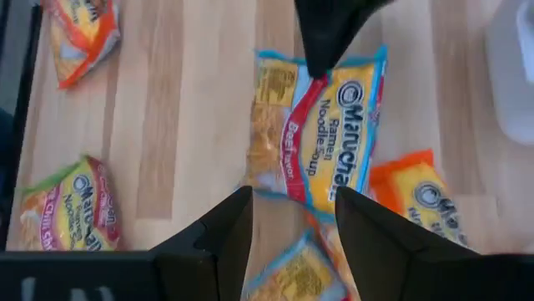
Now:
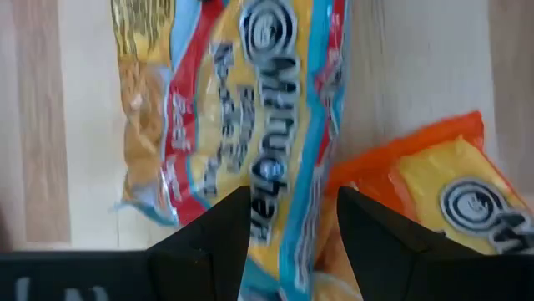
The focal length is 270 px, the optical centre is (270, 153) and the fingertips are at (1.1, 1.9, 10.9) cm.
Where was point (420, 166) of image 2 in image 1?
[403, 176]
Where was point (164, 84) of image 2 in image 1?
[285, 117]
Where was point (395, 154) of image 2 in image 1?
[389, 169]
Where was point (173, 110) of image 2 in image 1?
[287, 131]
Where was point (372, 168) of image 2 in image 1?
[377, 176]
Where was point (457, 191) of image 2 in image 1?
[422, 189]
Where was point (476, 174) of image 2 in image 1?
[431, 181]
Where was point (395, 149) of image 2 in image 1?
[389, 167]
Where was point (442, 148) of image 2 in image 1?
[414, 167]
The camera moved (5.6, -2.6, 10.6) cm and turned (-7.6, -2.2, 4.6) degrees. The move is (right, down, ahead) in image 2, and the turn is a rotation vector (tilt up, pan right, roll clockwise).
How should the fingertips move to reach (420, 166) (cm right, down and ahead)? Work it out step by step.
In image 1: (403, 176)
Lens distortion: small
Without the rotation = (403, 176) rotated by (7.6, 2.2, -4.6) degrees = (416, 129)
Shift in y = 129 - 166 = -37 px
Pixels from centre = 129 - 153 = -24 px
Depth = (focal length × move down - pixels from centre × move ahead) / shift = (270 × (-2.6) - (-24) × 10.6) / (-37) = (-702 - (-254.4)) / (-37) = -447.6 / (-37) = 12.1 cm
Right of the camera = (x - centre x) × depth / focal length = (420 - 270) × 12.1 / 270 = 6.7 cm
Down from the camera = (y - centre y) × depth / focal length = (166 - 153) × 12.1 / 270 = 0.6 cm
Offset = (right, down, depth) - fingertips = (6.7, 0.6, 12.1) - (1.1, 1.9, 10.9) = (5.6, -1.3, 1.2) cm
Between the fingers? no
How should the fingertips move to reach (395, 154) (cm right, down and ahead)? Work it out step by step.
In image 1: (389, 169)
Lens distortion: small
Without the rotation = (389, 169) rotated by (7.6, 2.2, -4.6) degrees = (401, 123)
Shift in y = 123 - 154 = -31 px
Pixels from centre = 123 - 153 = -30 px
Depth = (focal length × move down - pixels from centre × move ahead) / shift = (270 × (-2.6) - (-30) × 10.6) / (-31) = (-702 - (-318)) / (-31) = -384 / (-31) = 12.4 cm
Right of the camera = (x - centre x) × depth / focal length = (395 - 270) × 12.4 / 270 = 5.7 cm
Down from the camera = (y - centre y) × depth / focal length = (154 - 153) × 12.4 / 270 = 0.0 cm
Offset = (right, down, depth) - fingertips = (5.7, 0.0, 12.4) - (1.1, 1.9, 10.9) = (4.6, -1.9, 1.5) cm
Between the fingers? no
